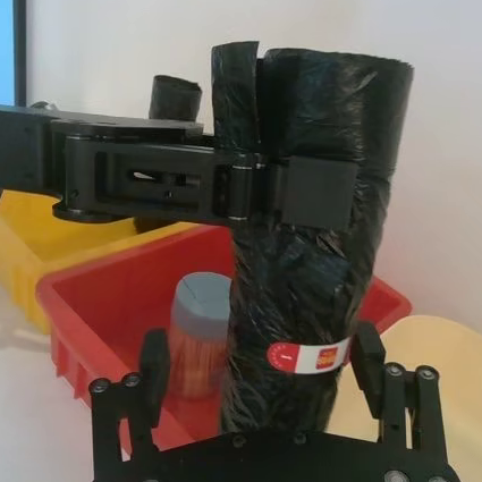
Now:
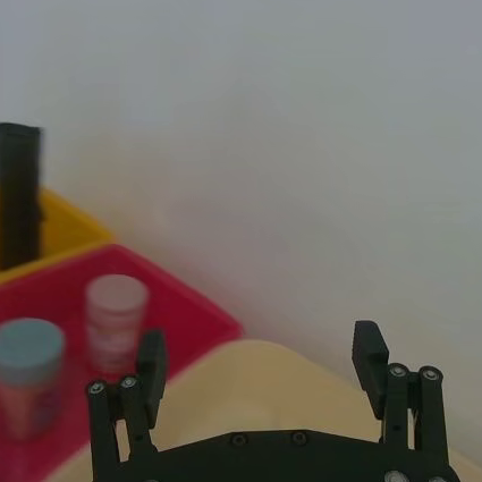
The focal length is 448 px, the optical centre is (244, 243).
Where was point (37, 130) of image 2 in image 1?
[198, 86]
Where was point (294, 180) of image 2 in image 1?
[476, 151]
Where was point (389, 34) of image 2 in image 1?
out of view
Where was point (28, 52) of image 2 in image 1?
[163, 17]
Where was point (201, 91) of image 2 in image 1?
[369, 53]
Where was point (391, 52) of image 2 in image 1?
out of view
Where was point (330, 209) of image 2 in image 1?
out of view
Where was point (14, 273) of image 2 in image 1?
[174, 233]
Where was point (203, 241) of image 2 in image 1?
hidden
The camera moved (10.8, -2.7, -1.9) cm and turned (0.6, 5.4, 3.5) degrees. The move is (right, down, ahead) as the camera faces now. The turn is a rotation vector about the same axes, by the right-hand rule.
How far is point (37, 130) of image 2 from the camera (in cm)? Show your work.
Same point in image 1: (198, 86)
Lens distortion: small
Without the rotation = (198, 86) rotated by (-0.6, -5.4, -3.5) degrees = (146, 93)
Disparity in x = 146 - 37 = 109 px
Pixels from centre = 146 - 244 = -98 px
Depth = (focal length × move right - pixels from centre × move ahead) / disparity = (448 × 10.8 - (-98) × (-1.9)) / 109 = (4838.4 - 186.2) / 109 = 4652.2 / 109 = 42.7 cm
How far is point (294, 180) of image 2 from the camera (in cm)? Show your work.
Same point in image 1: (476, 151)
Lens distortion: small
Without the rotation = (476, 151) rotated by (-0.6, -5.4, -3.5) degrees = (419, 148)
Disparity in x = 419 - 294 = 125 px
Pixels from centre = 419 - 244 = 175 px
Depth = (focal length × move right - pixels from centre × move ahead) / disparity = (448 × 10.8 - 175 × (-1.9)) / 125 = (4838.4 - (-332.5)) / 125 = 5170.9 / 125 = 41.4 cm
